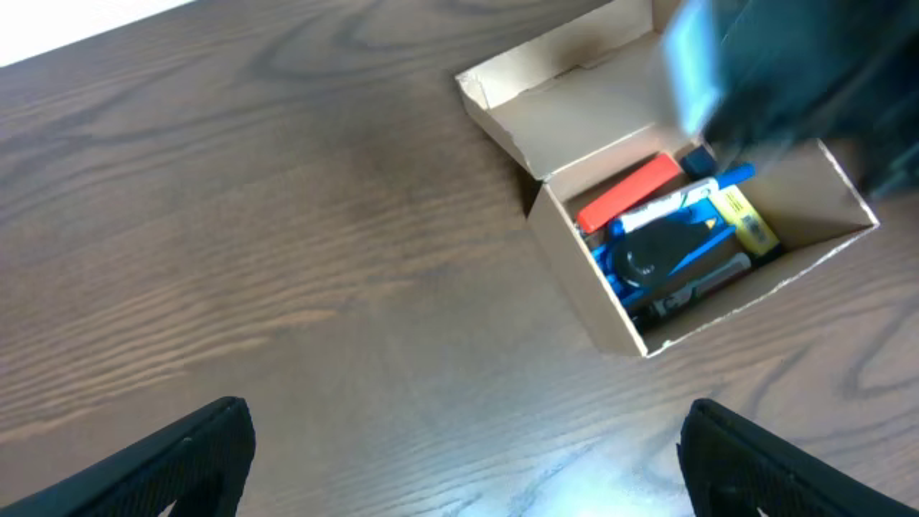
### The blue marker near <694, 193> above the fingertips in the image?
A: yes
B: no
A

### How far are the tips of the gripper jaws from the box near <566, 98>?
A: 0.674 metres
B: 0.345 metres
B

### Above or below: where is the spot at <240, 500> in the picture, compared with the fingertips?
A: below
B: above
A

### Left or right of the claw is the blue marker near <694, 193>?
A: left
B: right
B

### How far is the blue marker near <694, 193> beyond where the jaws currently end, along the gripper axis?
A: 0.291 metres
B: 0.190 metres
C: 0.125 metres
A

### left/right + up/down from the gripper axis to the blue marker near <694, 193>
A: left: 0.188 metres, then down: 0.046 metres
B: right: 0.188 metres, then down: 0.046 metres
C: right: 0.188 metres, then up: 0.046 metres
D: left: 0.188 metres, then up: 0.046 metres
B

